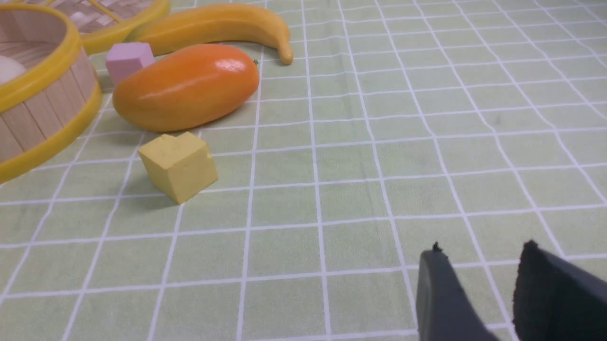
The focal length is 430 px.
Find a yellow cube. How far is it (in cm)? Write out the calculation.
Location: (178, 160)
Endpoints: (163, 134), (195, 193)
Apparent span = √((195 − 163)² + (193 − 134)²) = 67 px
Actual span ≈ 4.8 cm
Depth = focal length × actual span ÷ apparent span = 430 × 4.8 ÷ 67 = 30.8 cm
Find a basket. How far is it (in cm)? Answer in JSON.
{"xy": [51, 97], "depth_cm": 34.4}
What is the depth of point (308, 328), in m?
0.235
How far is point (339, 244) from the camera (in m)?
0.276
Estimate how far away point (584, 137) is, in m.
0.341
